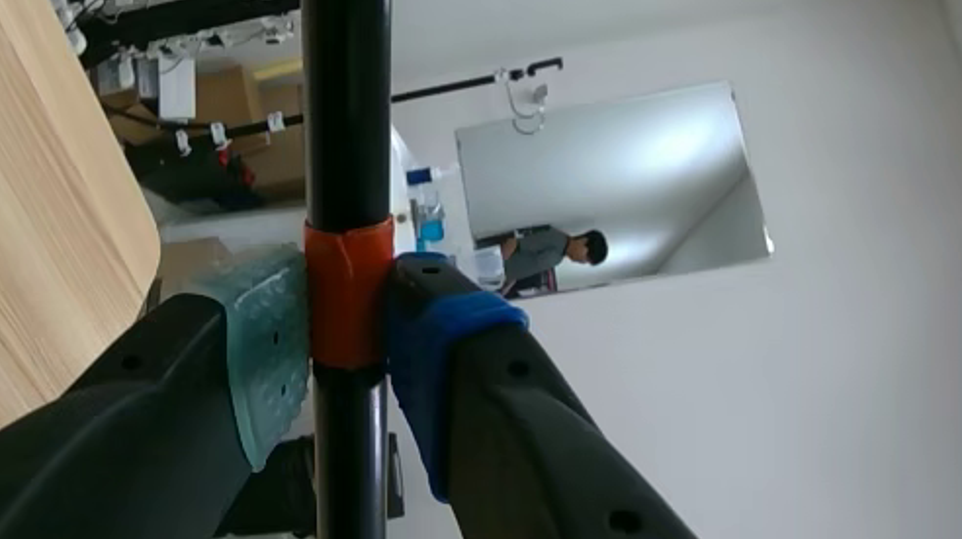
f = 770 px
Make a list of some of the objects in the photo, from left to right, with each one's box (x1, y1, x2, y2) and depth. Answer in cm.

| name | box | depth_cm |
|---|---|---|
| cardboard box | [102, 66, 264, 145] | 232.1 |
| cardboard box | [233, 84, 305, 201] | 245.9 |
| rectangular mirror | [458, 84, 772, 297] | 259.7 |

